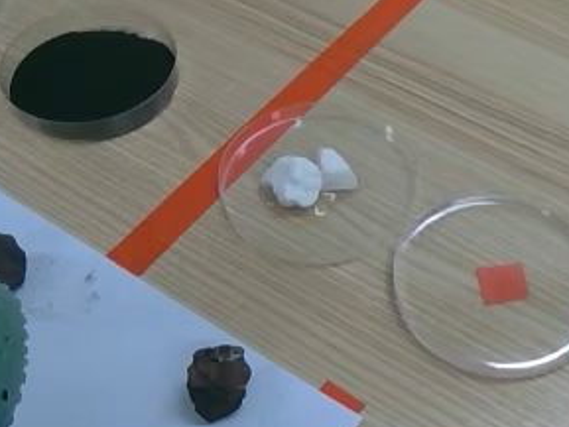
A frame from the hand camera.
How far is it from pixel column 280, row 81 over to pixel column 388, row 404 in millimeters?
Best guess: 194 millimetres.
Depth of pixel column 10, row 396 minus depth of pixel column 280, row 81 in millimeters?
-308 millimetres, approximately.
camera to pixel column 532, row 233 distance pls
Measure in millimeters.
Approximately 351 millimetres.
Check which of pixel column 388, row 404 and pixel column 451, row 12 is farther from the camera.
It would be pixel column 451, row 12.
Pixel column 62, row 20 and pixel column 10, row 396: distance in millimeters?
383 millimetres or so.
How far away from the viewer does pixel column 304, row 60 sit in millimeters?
About 434 millimetres from the camera.
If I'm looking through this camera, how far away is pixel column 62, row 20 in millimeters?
Around 464 millimetres.
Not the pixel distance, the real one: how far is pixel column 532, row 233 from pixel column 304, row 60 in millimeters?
Somewhere around 161 millimetres.
